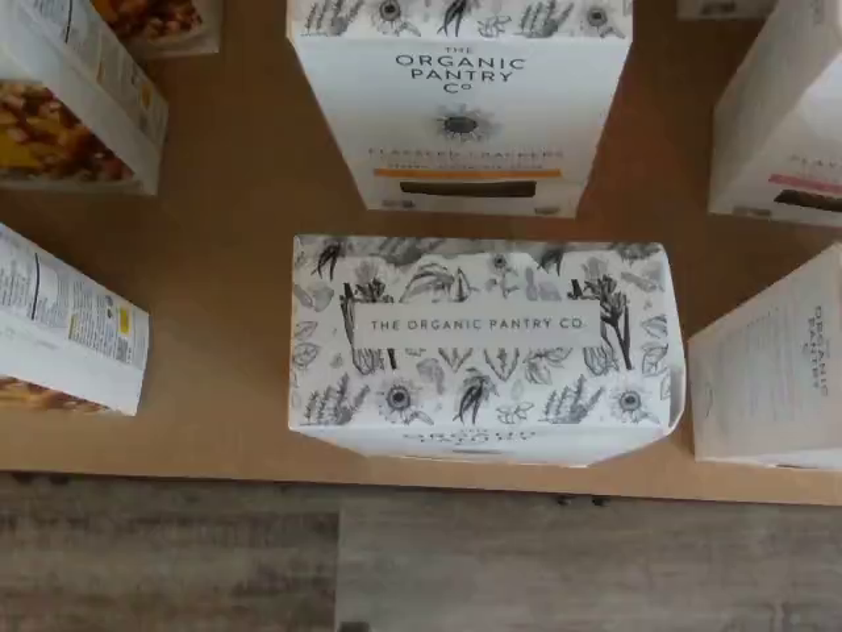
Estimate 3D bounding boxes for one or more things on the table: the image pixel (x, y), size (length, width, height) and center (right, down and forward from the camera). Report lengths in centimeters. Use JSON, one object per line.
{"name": "white patterned cracker box", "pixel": [570, 354], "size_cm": [12.2, 6.4, 19.3], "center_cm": [2.5, 2.9, 33.5]}

